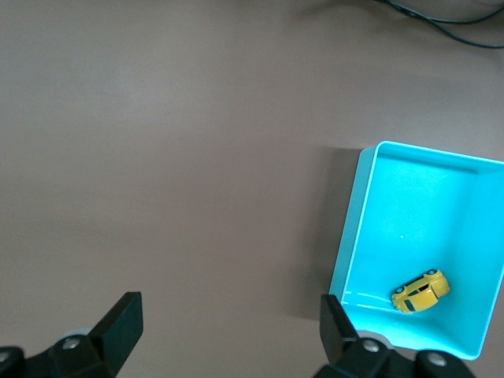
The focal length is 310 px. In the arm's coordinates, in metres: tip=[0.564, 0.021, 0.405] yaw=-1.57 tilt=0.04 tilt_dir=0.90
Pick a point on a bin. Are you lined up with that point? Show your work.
Bin: at (354, 228)
Going straight down, the gripper lands at: (253, 202)
Error right in the image ≈ 0.164 m
Error up in the image ≈ -0.033 m
Image right, in the arm's axes = (cos(yaw), sin(yaw)) = (cos(-1.57), sin(-1.57)) = (0.001, -1.000)
Image up, in the arm's axes = (-sin(yaw), cos(yaw)) = (1.000, 0.001)
Move = error right × image right + error up × image up = 0.164 × (0.001, -1.000) + (-0.033) × (1.000, 0.001) = (-0.033, -0.164) m
Target = tip + move = (0.564, 0.021) + (-0.033, -0.164) = (0.531, -0.143) m
Length of the move = √((-0.033)² + (-0.164)²) = 0.167 m
Lined up (within 0.02 m)? 0.167 ≥ 0.02, so no
